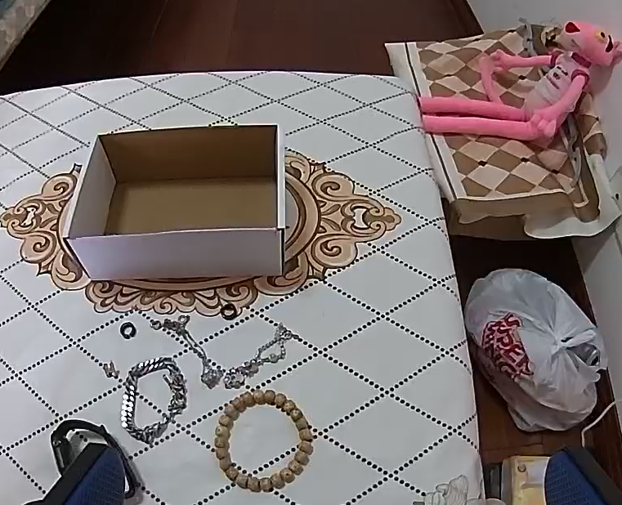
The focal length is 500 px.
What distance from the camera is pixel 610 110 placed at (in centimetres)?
77.6

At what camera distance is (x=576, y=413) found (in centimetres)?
74.0

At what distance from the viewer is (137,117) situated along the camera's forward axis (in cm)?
55.7

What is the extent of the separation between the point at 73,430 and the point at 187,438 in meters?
0.10

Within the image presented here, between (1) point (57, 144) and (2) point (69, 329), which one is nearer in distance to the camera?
(2) point (69, 329)

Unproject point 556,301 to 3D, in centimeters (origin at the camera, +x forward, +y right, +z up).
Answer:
(78.1, 41.5, -7.6)

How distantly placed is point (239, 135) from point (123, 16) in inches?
53.57

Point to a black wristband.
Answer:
(77, 440)

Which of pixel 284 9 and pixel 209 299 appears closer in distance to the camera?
pixel 209 299

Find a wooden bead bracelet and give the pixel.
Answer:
(266, 440)

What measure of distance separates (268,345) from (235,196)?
0.16 metres

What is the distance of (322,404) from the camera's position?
38.2 centimetres

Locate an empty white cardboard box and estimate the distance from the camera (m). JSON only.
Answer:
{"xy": [183, 207], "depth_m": 0.482}

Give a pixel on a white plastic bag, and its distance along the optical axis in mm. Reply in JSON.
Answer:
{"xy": [538, 349], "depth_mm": 702}

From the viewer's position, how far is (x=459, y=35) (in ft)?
4.88

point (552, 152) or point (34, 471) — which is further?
point (552, 152)

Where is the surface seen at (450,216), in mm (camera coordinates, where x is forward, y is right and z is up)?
(841, 238, 65)

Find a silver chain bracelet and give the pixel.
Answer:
(154, 399)

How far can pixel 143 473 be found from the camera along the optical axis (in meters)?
0.34

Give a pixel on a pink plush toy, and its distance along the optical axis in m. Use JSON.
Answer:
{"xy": [535, 91], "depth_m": 0.848}

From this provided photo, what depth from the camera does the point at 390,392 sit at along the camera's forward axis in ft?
1.28

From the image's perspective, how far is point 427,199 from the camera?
502 mm

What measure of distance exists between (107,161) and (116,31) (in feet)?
4.06
